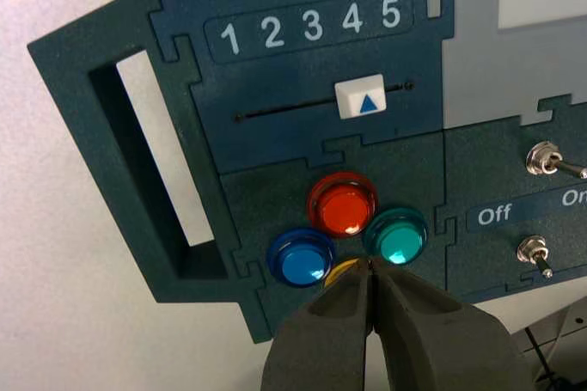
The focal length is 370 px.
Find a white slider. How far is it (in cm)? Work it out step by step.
Pixel: (361, 96)
Endpoints: (337, 101), (384, 92)
Size in the image = √((384 − 337)² + (101 − 92)²) = 48 px
True size ≈ 1.8 cm
Distance = focal length × true size ÷ size in the image = 370 × 1.8 ÷ 48 = 13.9 cm
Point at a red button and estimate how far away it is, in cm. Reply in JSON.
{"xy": [343, 204], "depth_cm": 16.1}
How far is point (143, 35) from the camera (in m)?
0.127
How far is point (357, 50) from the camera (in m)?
0.141
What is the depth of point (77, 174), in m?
0.226
